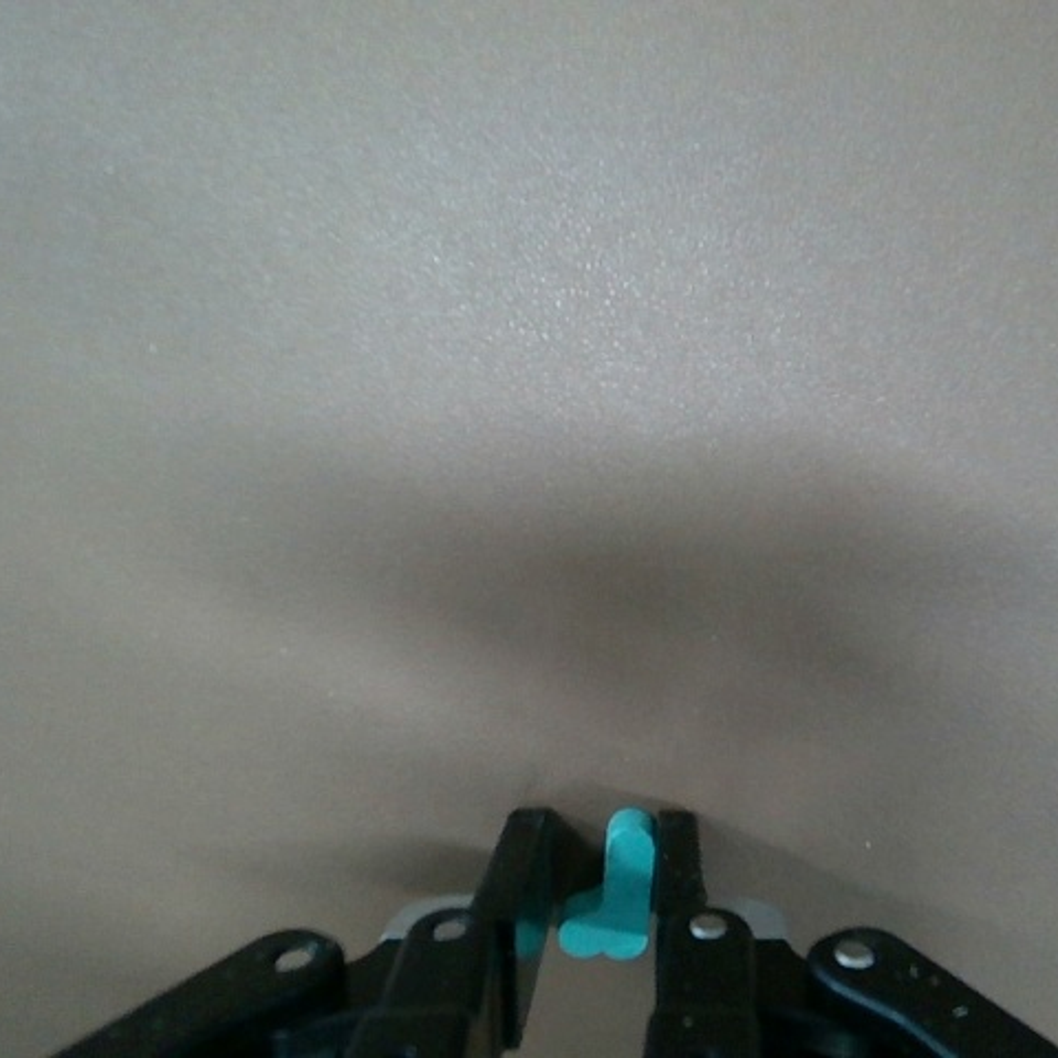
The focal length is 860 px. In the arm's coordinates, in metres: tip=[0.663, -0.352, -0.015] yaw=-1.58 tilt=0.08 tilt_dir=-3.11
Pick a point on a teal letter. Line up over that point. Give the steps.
Teal letter: at (613, 887)
Where the gripper would land: (603, 861)
Gap right in the image: about 0.003 m
Gap up in the image: about 0.004 m
Image right, in the arm's axes = (cos(yaw), sin(yaw)) = (cos(-1.58), sin(-1.58)) = (-0.009, -1.000)
Image up, in the arm's axes = (-sin(yaw), cos(yaw)) = (1.000, -0.009)
Move = gap right * image right + gap up * image up = 0.003 * (-0.009, -1.000) + 0.004 * (1.000, -0.009) = (0.004, -0.003) m
New position = tip + move = (0.663, -0.352) + (0.004, -0.003) = (0.667, -0.355) m
Length of the move = sqrt(0.004^2 + (-0.003)^2) = 0.005 m
Lined up before moving (within 0.02 m)? 0.005 < 0.02, so yes
